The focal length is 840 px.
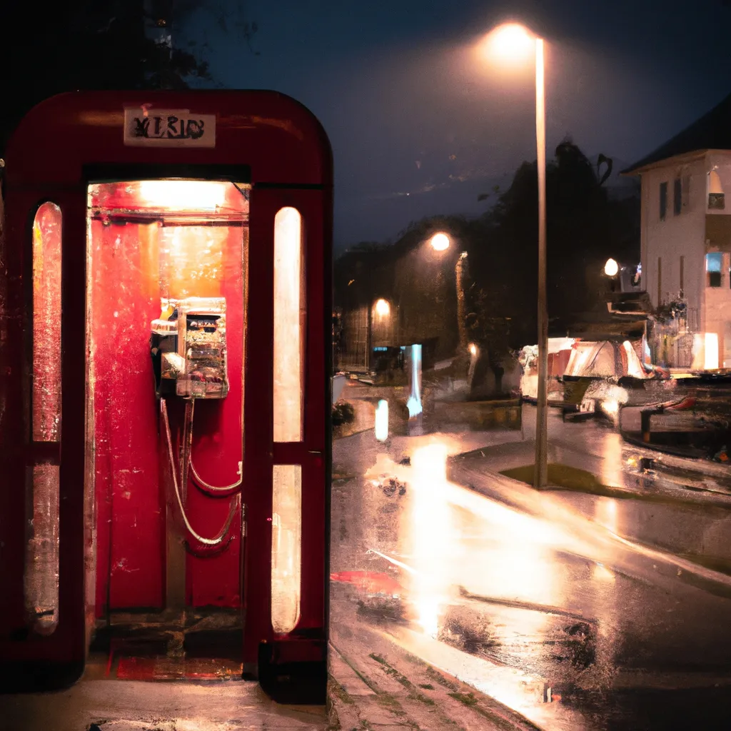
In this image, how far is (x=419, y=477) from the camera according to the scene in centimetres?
1493

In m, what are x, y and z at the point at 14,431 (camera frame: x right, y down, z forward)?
(-1.67, 0.31, 3.99)

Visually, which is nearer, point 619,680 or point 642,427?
point 619,680

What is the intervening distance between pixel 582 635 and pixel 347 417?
19072mm

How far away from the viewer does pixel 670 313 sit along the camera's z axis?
118 feet

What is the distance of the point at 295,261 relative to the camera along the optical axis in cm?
411

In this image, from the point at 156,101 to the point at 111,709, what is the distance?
9.29 feet

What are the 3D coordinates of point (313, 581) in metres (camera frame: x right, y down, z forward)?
(-0.25, 1.04, 4.03)

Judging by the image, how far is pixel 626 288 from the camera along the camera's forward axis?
41.2m

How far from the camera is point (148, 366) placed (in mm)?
5027

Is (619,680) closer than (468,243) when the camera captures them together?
Yes

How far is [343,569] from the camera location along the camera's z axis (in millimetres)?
8477

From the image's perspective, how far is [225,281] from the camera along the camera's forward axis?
5.04 meters

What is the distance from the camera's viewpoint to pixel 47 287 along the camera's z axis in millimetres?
4082

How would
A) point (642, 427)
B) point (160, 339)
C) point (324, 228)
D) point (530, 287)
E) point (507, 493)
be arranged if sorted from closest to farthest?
point (324, 228), point (160, 339), point (507, 493), point (642, 427), point (530, 287)

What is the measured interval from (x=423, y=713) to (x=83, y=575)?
72.1 inches

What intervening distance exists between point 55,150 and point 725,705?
460 cm

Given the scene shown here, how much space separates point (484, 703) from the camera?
4.50 meters

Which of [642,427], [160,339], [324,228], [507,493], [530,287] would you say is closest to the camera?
[324,228]

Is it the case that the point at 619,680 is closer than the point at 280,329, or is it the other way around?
the point at 280,329

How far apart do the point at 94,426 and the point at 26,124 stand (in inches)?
68.8

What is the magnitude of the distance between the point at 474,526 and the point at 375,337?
40897mm

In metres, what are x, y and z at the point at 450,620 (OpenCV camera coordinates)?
(0.66, 2.01, 6.59)
